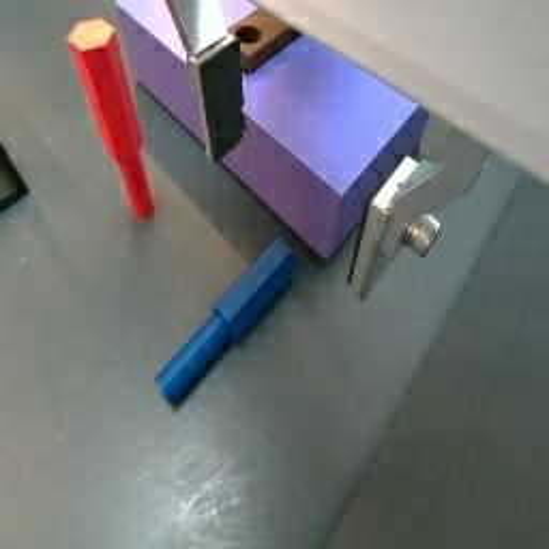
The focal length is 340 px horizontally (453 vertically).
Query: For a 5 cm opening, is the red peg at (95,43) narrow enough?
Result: Yes
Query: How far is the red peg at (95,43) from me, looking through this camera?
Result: 16.3 cm
